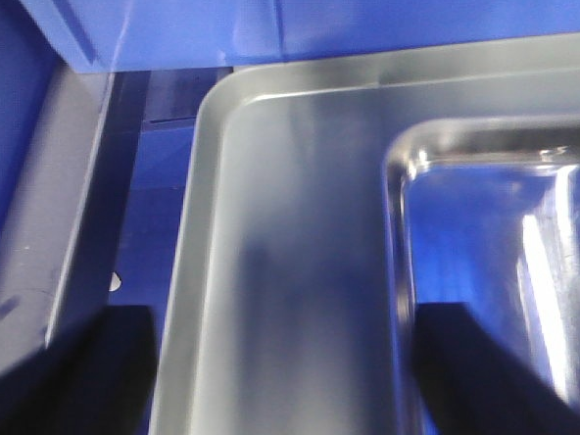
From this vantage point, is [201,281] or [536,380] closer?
[536,380]

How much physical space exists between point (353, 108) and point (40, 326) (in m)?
0.18

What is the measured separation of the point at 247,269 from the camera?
0.23 metres

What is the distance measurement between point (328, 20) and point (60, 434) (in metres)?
0.21

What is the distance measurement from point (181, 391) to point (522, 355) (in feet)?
0.53

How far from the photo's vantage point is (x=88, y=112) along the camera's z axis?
0.27m

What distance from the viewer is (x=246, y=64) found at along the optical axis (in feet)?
0.84

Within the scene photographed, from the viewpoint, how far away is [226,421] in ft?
0.67

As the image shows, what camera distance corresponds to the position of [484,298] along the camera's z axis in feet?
0.80

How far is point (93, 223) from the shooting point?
239 millimetres

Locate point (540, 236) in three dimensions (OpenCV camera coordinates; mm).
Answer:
(122, 9, 244)

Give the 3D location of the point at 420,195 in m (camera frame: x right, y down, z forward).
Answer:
(0.064, -0.011, 0.240)

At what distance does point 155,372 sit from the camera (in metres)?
0.12

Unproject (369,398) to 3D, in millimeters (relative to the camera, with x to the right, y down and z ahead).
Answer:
(33, 75, 209)

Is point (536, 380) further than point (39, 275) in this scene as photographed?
No

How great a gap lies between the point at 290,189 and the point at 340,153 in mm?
31

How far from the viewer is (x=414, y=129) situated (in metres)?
0.23

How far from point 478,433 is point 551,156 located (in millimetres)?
202

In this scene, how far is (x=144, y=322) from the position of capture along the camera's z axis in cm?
10.3

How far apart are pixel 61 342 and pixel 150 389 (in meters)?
0.03

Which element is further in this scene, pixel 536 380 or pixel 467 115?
pixel 467 115
